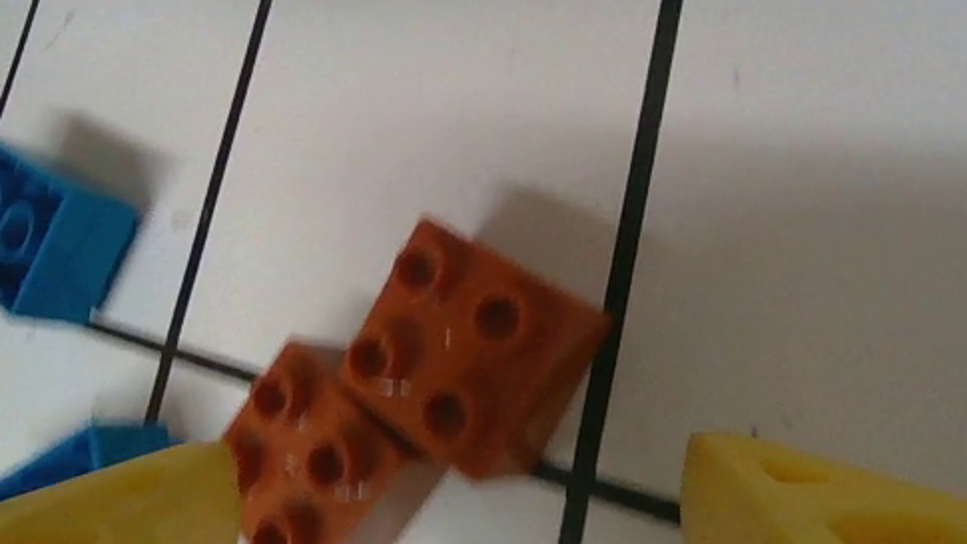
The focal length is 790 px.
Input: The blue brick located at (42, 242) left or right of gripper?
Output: Left
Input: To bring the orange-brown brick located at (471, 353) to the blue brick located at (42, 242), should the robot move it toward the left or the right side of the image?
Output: Left
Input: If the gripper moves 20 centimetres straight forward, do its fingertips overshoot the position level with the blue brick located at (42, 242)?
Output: Yes
